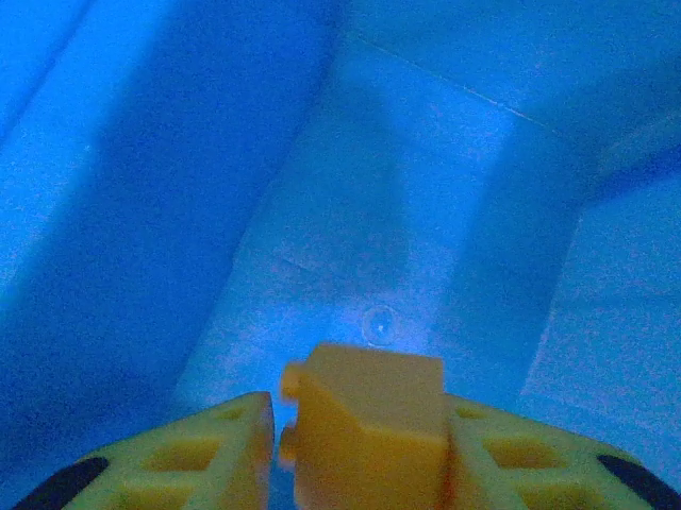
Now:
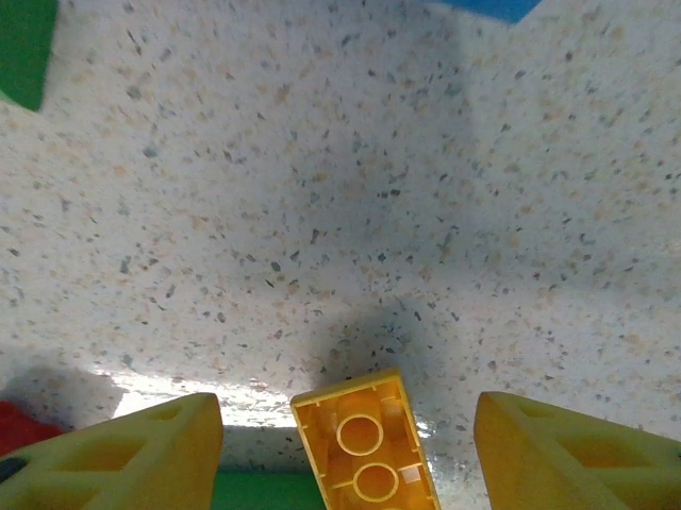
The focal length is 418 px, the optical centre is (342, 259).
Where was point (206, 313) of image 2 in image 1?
out of view
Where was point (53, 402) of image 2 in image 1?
out of view
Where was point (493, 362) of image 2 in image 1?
out of view
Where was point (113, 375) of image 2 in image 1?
out of view
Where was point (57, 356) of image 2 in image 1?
out of view
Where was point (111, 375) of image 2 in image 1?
out of view
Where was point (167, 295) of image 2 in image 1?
out of view
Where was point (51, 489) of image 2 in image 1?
on the gripper
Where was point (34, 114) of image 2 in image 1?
out of view
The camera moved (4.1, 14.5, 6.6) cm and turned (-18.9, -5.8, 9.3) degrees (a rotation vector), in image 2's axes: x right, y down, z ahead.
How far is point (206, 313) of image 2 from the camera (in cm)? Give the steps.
Match in image 1: out of view, so can't triangulate
Estimated depth ≈ 13.3 cm
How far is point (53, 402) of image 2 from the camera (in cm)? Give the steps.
Match in image 1: out of view, so can't triangulate
Estimated depth ≈ 13.9 cm
